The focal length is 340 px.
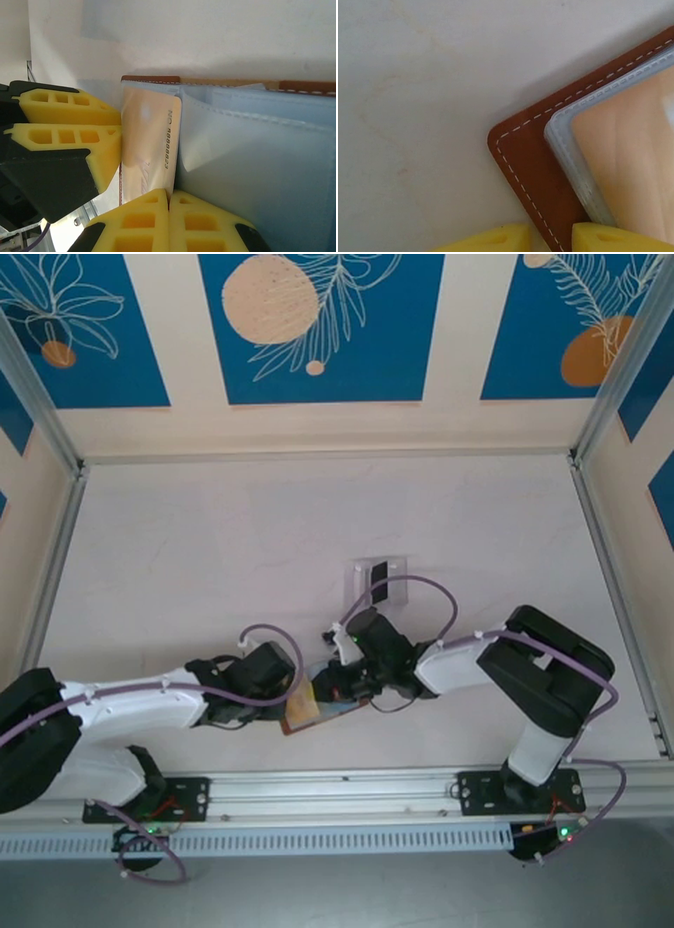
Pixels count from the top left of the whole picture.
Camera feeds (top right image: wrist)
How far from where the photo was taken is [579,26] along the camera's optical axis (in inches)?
3.12

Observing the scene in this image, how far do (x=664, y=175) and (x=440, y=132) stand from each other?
2.12 inches

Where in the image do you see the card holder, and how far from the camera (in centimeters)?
[526, 169], 8.1 centimeters

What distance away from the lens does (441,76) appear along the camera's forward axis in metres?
0.080

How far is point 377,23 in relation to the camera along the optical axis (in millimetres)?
77

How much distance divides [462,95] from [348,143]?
0.091 feet

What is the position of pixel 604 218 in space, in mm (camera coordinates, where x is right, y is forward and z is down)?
(24, 81, 23)

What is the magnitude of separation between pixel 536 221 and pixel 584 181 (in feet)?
0.053

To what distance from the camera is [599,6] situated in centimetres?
7.9

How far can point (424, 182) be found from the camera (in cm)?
8.4

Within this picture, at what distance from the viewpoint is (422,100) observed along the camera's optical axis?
8.1 centimetres

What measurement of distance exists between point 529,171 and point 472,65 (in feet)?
0.093

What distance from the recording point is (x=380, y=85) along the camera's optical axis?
0.080 metres

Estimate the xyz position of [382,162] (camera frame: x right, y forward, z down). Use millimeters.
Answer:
(-28, 83, 8)

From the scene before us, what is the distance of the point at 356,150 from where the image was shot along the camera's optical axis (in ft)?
0.269
